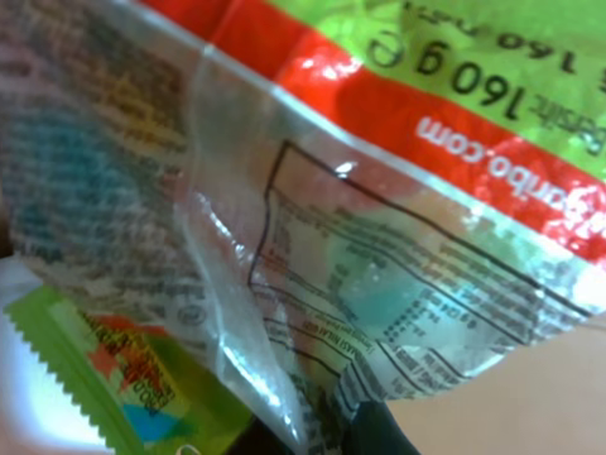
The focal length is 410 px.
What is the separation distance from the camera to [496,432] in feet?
1.019

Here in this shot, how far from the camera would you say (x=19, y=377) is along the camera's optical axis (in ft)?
0.543

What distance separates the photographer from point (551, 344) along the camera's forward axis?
27.6 cm

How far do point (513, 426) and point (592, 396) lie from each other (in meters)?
0.061

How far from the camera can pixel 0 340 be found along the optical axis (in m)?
0.158

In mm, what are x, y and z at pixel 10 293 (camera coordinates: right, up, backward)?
(-111, -25, -160)

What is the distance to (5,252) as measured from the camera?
0.155m

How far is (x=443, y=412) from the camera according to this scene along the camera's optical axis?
0.317 meters

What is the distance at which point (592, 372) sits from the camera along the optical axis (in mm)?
274

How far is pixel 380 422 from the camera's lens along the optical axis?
62 millimetres

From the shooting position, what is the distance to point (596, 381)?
0.904ft

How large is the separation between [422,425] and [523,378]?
89 millimetres

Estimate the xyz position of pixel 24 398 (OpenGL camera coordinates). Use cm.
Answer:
(-11.1, -6.8, -16.8)

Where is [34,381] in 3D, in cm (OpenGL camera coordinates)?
(-10.7, -6.2, -16.8)
